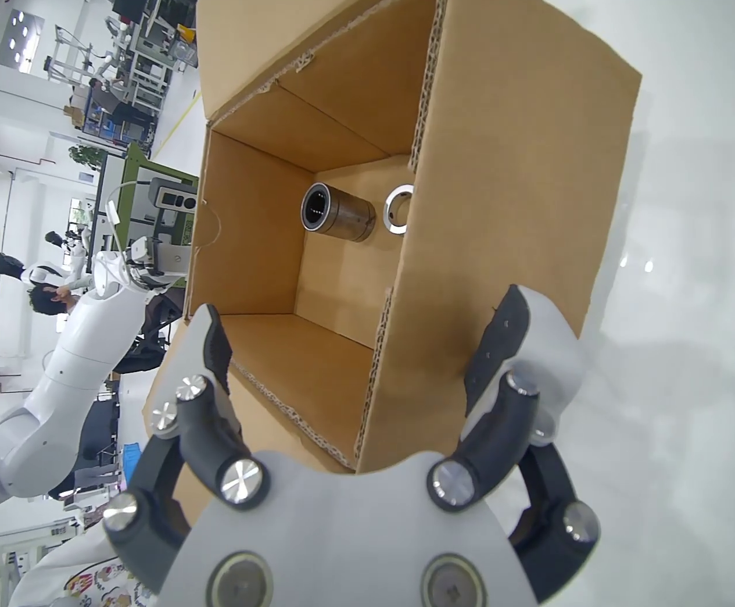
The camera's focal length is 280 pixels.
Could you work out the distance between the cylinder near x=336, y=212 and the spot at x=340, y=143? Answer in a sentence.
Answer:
The vector from the cylinder near x=336, y=212 to the spot at x=340, y=143 has a length of 8 centimetres.
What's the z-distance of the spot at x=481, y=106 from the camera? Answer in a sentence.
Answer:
Looking through the camera, the spot at x=481, y=106 is about 11 centimetres away.
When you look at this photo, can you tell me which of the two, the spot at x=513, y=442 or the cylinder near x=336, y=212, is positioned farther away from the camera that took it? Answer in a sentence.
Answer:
Of the two, the spot at x=513, y=442 and the cylinder near x=336, y=212, the farther is the cylinder near x=336, y=212.
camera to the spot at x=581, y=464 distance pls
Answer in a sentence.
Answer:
The spot at x=581, y=464 lies at roughly 19 centimetres from the camera.
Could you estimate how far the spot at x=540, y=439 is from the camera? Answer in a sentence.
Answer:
In camera coordinates, the spot at x=540, y=439 has a depth of 8 centimetres.
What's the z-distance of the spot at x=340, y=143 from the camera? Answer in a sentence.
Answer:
The spot at x=340, y=143 lies at roughly 28 centimetres from the camera.
